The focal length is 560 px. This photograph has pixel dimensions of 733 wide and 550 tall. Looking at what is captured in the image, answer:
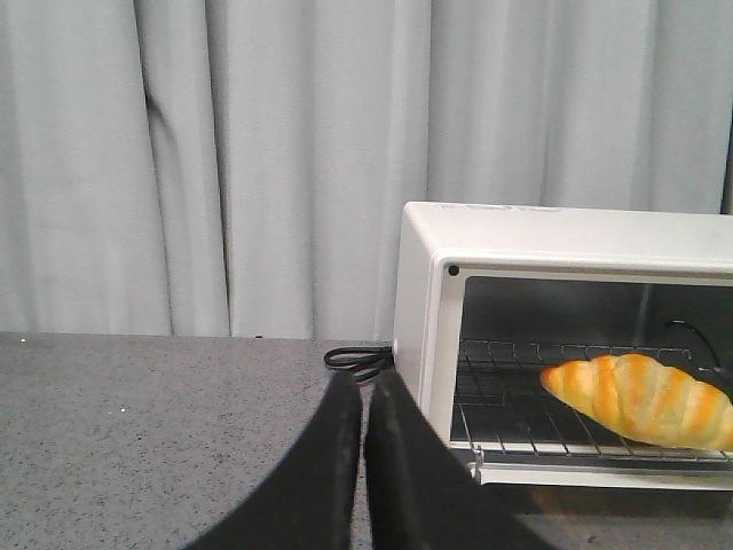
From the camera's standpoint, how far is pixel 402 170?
675 millimetres

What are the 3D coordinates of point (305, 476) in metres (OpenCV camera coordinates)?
(-0.008, 0.029, 0.074)

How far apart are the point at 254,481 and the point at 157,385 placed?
0.651 feet

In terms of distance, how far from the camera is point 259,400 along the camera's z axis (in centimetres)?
58.4

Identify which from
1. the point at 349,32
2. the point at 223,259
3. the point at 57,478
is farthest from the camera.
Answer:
the point at 223,259

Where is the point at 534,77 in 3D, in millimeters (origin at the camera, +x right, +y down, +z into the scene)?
(201, -210, 683)

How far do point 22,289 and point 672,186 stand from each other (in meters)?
0.83

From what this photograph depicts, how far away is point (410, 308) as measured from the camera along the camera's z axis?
49.7 cm

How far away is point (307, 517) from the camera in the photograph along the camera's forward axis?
0.212 ft

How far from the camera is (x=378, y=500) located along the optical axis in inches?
3.47

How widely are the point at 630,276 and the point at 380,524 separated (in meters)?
0.37

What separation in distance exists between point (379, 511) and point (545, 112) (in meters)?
0.69

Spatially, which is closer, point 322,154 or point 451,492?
point 451,492

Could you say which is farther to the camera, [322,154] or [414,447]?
[322,154]

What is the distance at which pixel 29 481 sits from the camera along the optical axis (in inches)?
17.83

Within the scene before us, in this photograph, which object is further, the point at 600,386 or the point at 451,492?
the point at 600,386

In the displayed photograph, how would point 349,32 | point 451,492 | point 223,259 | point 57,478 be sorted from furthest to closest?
point 223,259 → point 349,32 → point 57,478 → point 451,492

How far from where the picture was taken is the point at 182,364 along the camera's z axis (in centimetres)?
65.2

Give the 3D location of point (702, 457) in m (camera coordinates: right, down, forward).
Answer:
(0.258, 0.158, 0.437)

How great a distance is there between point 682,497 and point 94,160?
68.6 centimetres

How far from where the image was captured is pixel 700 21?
671 millimetres

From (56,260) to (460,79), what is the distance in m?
0.54

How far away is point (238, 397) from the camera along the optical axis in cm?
59.0
